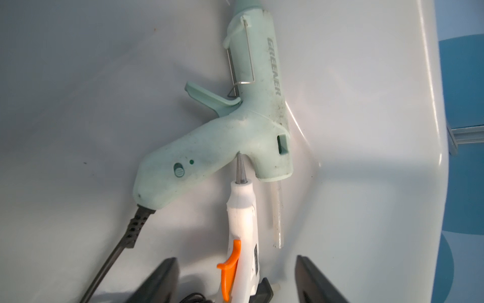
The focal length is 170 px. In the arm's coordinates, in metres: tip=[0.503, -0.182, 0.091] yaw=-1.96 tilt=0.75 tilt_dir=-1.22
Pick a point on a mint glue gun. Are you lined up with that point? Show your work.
Mint glue gun: pixel (236, 136)
Where the gripper would land if lowered straight down: (195, 224)
Gap right in the image ≈ 0.019 m
Gap up in the image ≈ 0.069 m
Image right, in the arm's axes = (cos(yaw), sin(yaw)) = (cos(-1.96), sin(-1.96)) = (-0.379, -0.925)
Image up, in the arm's axes = (-sin(yaw), cos(yaw)) = (0.925, -0.379)
Move = gap right × image right + gap up × image up = 0.019 × (-0.379, -0.925) + 0.069 × (0.925, -0.379) = (0.057, -0.044) m
Target = tip + move = (0.503, -0.182) + (0.057, -0.044) = (0.560, -0.226) m
Distance to move = √(0.057² + (-0.044)²) = 0.072 m
Lined up (within 0.02 m)? 0.072 ≥ 0.02, so no
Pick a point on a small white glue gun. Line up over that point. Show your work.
Small white glue gun: pixel (243, 236)
Where the gripper would land if lowered straight down: (195, 224)
Gap right in the image ≈ 0.024 m
Gap up in the image ≈ -0.002 m
Image right, in the arm's axes = (cos(yaw), sin(yaw)) = (cos(-1.96), sin(-1.96)) = (-0.379, -0.925)
Image up, in the arm's axes = (-sin(yaw), cos(yaw)) = (0.925, -0.379)
Move = gap right × image right + gap up × image up = 0.024 × (-0.379, -0.925) + (-0.002) × (0.925, -0.379) = (-0.011, -0.021) m
Target = tip + move = (0.503, -0.182) + (-0.011, -0.021) = (0.492, -0.203) m
Distance to move = √((-0.011)² + (-0.021)²) = 0.024 m
Lined up before the move (within 0.02 m)? 0.024 ≥ 0.02, so no
